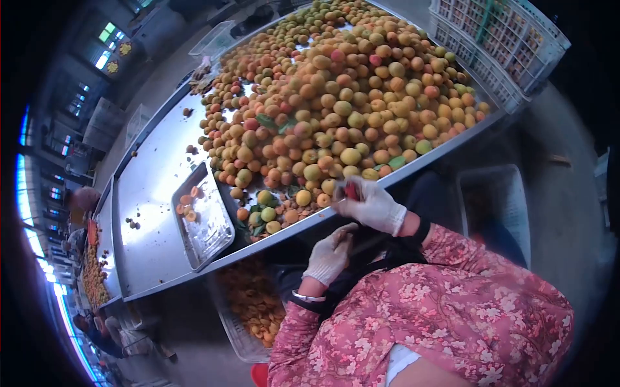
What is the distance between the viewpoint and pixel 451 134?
1.537ft

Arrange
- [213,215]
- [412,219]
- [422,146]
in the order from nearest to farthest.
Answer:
[412,219] < [422,146] < [213,215]

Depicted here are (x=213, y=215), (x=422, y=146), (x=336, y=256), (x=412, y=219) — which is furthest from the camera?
(x=213, y=215)

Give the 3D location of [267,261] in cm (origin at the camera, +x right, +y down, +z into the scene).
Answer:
(-20.1, 28.0, 69.0)

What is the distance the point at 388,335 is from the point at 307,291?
0.188m

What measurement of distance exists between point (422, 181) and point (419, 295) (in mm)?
314

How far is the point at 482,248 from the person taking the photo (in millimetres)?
249

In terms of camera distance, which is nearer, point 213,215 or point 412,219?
point 412,219

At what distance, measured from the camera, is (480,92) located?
47.5cm

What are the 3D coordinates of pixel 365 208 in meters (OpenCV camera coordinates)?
(0.070, 0.033, 0.305)

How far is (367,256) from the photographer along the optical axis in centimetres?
59.3

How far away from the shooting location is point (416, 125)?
0.482 meters

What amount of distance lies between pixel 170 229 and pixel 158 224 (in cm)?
11.0

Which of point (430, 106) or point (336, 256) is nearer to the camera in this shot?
point (336, 256)

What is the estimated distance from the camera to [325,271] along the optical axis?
0.339 m

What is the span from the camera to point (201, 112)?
775 mm

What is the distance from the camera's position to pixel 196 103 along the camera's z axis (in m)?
0.810

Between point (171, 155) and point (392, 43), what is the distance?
3.384ft

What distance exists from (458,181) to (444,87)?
328mm

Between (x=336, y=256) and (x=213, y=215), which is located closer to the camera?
(x=336, y=256)

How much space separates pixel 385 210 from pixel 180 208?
2.429 ft

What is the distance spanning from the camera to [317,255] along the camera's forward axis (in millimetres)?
370

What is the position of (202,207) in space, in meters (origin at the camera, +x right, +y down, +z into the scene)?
(-0.439, 0.075, 0.635)
